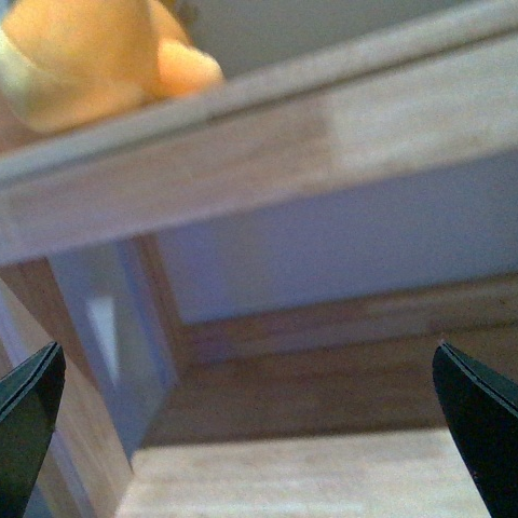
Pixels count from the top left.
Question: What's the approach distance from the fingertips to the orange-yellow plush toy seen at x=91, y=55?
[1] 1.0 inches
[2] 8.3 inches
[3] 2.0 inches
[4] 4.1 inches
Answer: [2] 8.3 inches

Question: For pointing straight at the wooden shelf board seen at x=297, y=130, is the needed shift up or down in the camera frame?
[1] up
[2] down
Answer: [1] up

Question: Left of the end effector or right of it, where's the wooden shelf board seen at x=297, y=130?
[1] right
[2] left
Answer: [1] right

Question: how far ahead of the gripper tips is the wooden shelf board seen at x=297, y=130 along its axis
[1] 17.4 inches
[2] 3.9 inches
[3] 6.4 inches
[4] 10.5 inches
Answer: [3] 6.4 inches

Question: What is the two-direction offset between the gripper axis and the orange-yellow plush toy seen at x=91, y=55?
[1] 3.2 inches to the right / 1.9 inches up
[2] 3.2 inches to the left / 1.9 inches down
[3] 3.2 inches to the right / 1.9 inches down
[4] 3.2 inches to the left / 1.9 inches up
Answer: [4] 3.2 inches to the left / 1.9 inches up

